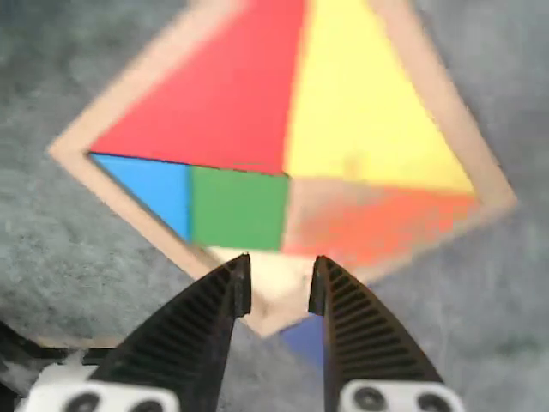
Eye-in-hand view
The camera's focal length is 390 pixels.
Input: What is the depth value of the red triangle at (x=224, y=103), in inches? (Use 'not visible' if it's out of view.)
Output: Depth: 5.3 inches.
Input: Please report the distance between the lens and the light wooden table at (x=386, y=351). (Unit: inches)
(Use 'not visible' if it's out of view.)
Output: not visible
Input: Tell me if the point at (x=443, y=117) is beyond 10 inches from the camera. (Y/N)
Output: N
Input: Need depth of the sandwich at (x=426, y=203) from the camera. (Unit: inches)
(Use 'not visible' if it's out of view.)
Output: not visible
Input: What is the depth value of the yellow triangle at (x=360, y=112), in inches? (Use 'not visible' if it's out of view.)
Output: 5.2 inches, roughly.
Input: Give a pixel on a green square, and its distance along the optical axis in inches. (Use 'not visible' if it's out of view.)
Output: (x=238, y=207), 6.1 inches
Input: Which object has the greater depth, the point at (x=313, y=37) or the point at (x=45, y=184)?
Output: It would be the point at (x=45, y=184).
